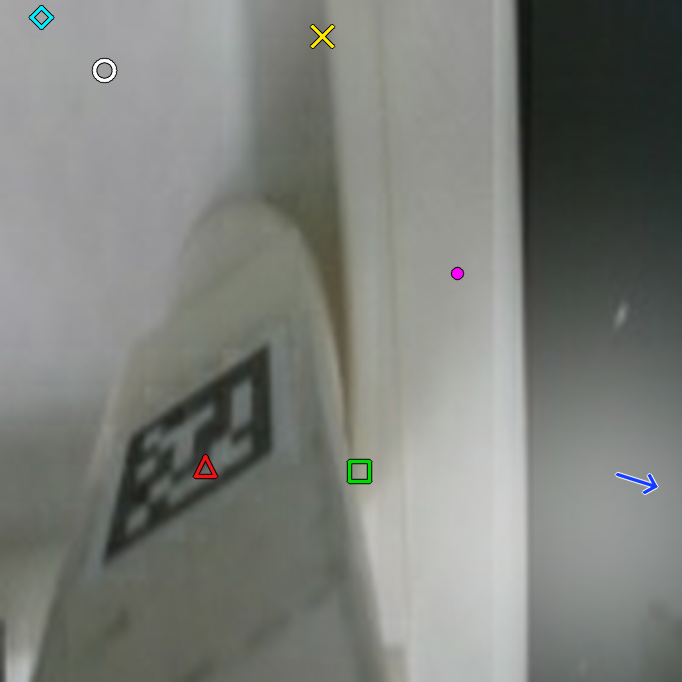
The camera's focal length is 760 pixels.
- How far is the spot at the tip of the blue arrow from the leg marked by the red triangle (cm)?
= 11.8
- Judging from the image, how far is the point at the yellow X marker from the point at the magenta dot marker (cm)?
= 3.8
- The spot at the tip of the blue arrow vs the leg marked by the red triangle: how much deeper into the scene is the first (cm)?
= 8.7
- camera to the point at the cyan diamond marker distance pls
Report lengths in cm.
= 13.6
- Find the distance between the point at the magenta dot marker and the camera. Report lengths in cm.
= 12.5
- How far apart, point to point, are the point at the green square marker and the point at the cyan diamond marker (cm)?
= 7.5
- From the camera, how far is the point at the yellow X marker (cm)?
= 14.2
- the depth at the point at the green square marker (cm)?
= 13.1
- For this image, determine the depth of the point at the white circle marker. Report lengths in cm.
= 13.9
